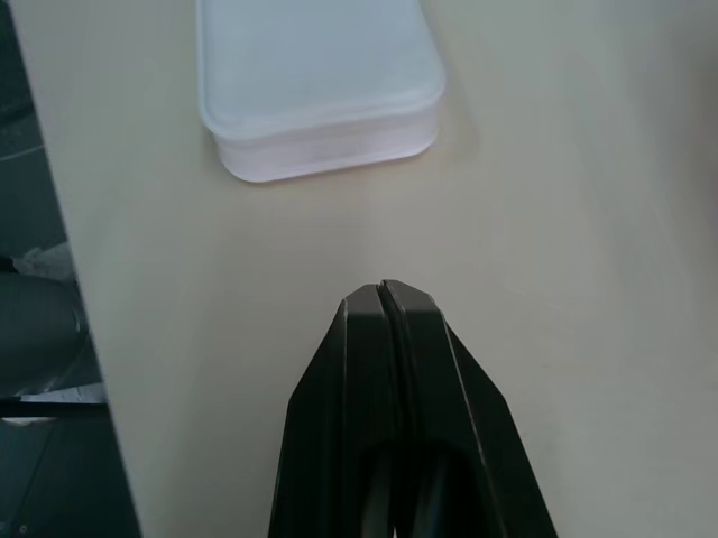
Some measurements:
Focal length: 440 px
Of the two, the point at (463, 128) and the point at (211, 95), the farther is the point at (463, 128).
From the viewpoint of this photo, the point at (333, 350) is 7.0 centimetres away.
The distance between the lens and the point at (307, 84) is 12.6 centimetres.
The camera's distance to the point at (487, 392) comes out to 6.4 centimetres.
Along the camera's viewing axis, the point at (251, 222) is 13.8 centimetres out.
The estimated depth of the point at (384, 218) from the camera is 13.8 centimetres.
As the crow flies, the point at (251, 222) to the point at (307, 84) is 4.4 centimetres.
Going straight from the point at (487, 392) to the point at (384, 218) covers 8.2 centimetres.
